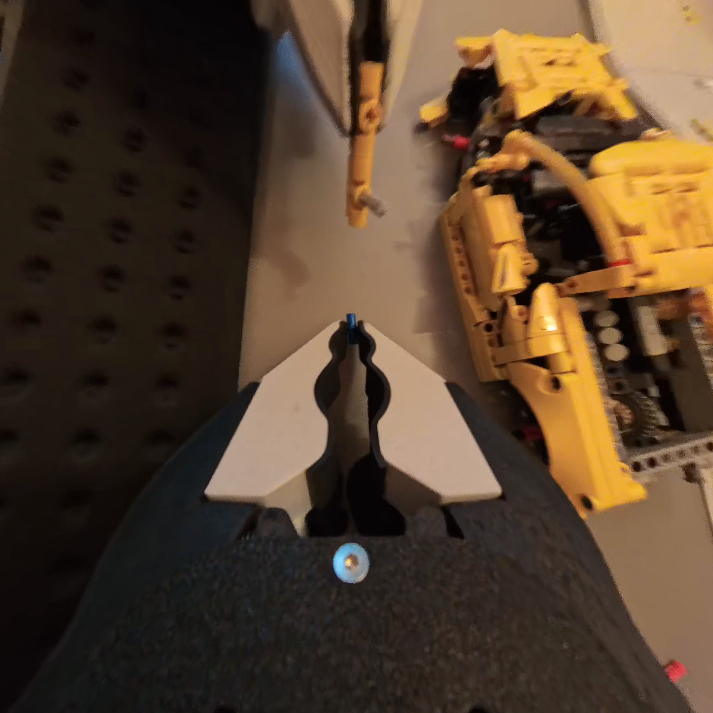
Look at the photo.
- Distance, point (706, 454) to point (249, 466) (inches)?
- 7.4 inches
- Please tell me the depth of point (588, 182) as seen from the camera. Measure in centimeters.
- 11.6 centimeters
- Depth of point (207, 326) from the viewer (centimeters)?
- 13.2 centimeters
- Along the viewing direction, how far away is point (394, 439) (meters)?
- 0.076 meters
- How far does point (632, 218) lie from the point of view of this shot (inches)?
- 4.5 inches
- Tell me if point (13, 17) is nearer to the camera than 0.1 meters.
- no
